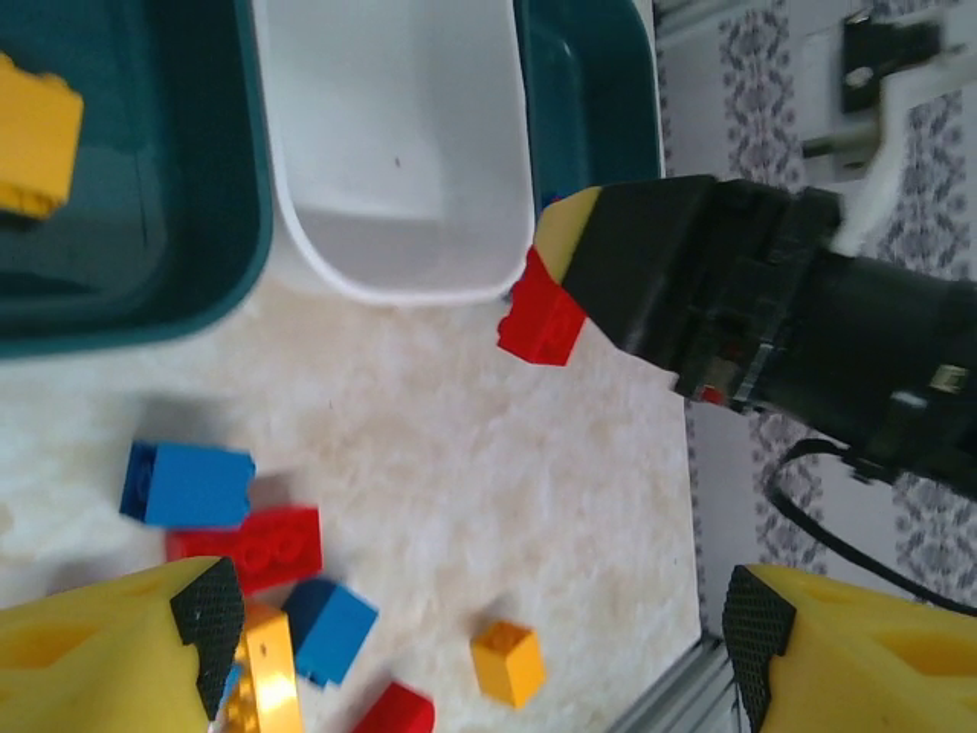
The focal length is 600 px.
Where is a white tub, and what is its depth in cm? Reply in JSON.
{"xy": [394, 100], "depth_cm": 35.9}
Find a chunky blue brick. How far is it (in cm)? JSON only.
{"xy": [330, 622], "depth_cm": 28.1}
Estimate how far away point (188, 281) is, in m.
0.246
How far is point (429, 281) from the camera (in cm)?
36.1
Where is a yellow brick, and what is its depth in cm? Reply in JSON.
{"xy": [507, 655], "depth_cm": 37.1}
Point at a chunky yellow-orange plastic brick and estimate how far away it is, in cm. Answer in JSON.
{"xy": [263, 703], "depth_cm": 25.5}
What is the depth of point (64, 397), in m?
0.234
